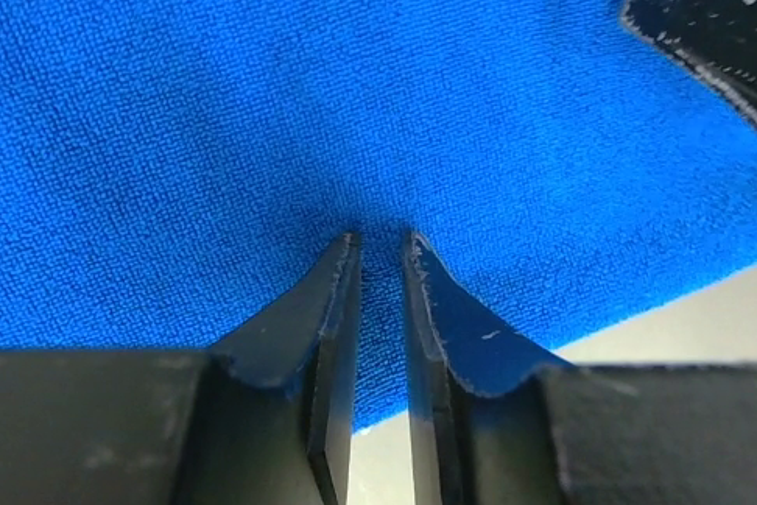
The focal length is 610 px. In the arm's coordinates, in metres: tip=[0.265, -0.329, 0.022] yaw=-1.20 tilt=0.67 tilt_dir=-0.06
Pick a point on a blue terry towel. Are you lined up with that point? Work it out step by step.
Blue terry towel: pixel (192, 36)
Where the gripper would land if lowered straight down: (379, 247)
Error right in the picture ≈ -0.040 m
Error up in the picture ≈ 0.052 m
Picture right, in the arm's axes = (cos(yaw), sin(yaw)) = (cos(-1.20), sin(-1.20)) = (0.362, -0.932)
Picture up, in the arm's axes = (-sin(yaw), cos(yaw)) = (0.932, 0.362)
Move = error right · picture right + error up · picture up = -0.040 · (0.362, -0.932) + 0.052 · (0.932, 0.362) = (0.034, 0.056) m
New position = tip + move = (0.265, -0.329) + (0.034, 0.056) = (0.299, -0.273) m
Length of the move = √(0.034² + 0.056²) = 0.066 m
Lined up (within 0.02 m)? 0.066 ≥ 0.02, so no
